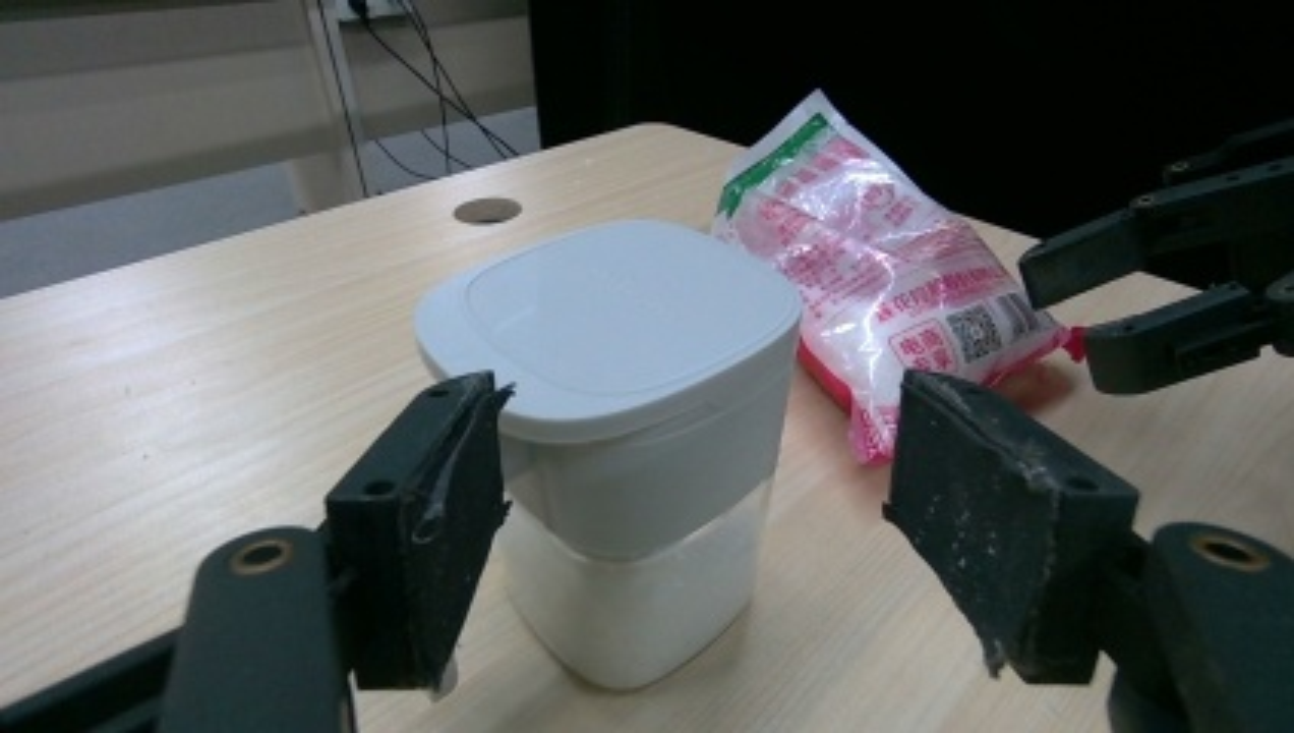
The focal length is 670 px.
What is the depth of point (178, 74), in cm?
130.3
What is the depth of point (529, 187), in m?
0.529
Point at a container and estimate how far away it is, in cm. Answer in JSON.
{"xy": [618, 444], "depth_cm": 13.7}
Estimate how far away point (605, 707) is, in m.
0.194
